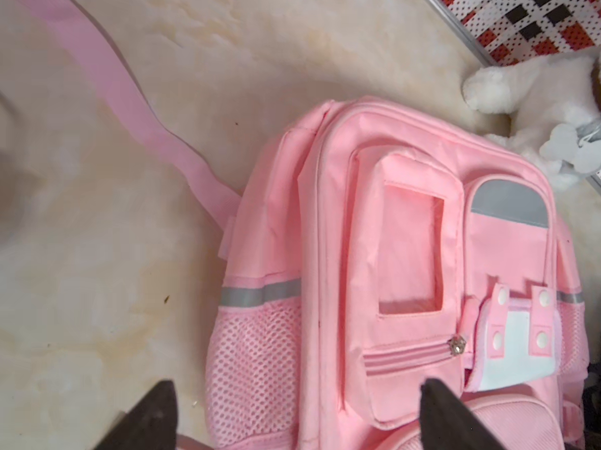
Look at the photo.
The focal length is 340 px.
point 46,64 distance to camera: 207 mm
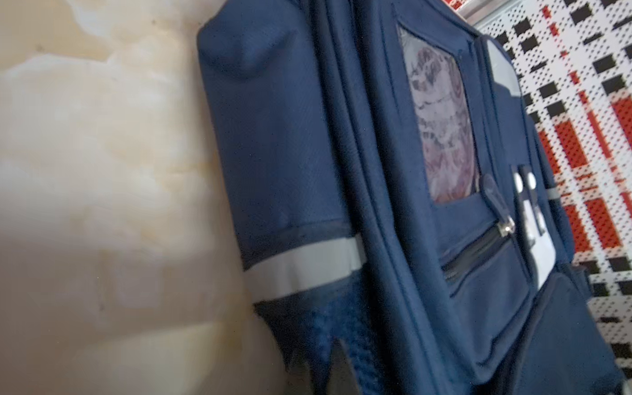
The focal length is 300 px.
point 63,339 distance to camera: 75 mm
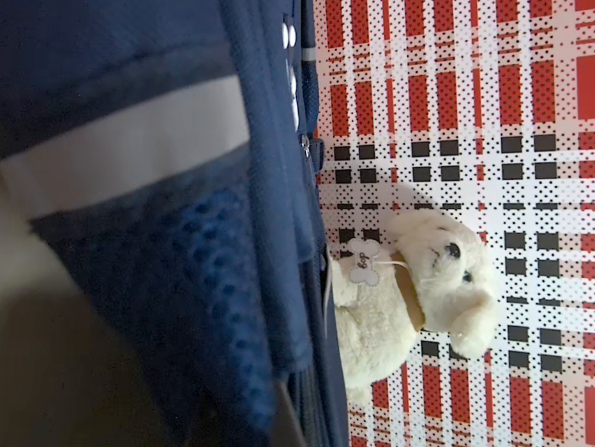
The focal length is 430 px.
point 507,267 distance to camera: 585 mm
